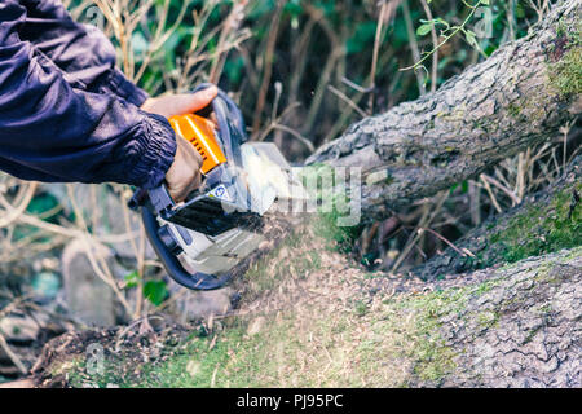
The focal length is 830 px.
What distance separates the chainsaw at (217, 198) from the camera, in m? 1.130 m
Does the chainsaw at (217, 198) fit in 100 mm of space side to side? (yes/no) no
